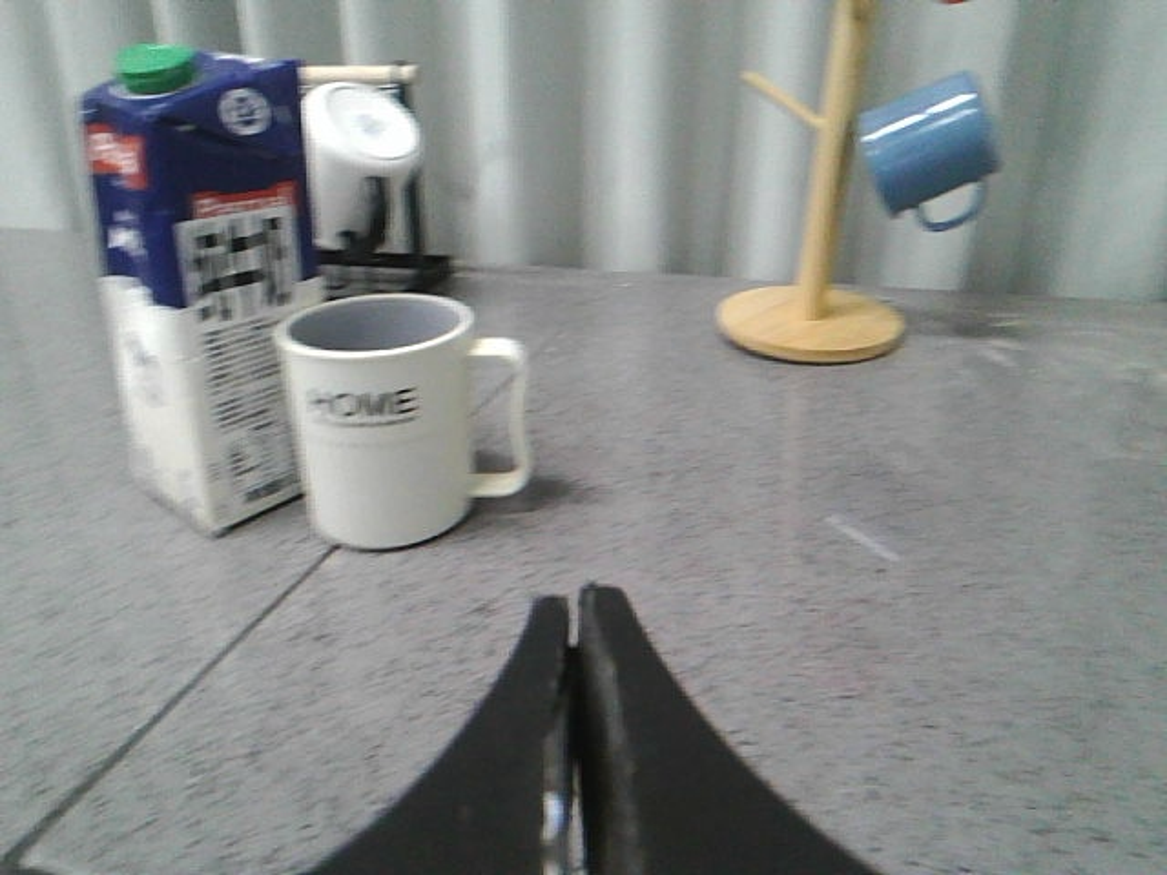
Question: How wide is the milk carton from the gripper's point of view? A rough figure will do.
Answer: 0.09 m

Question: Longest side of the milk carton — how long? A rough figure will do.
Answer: 0.21 m

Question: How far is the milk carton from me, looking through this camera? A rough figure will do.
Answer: 0.35 m

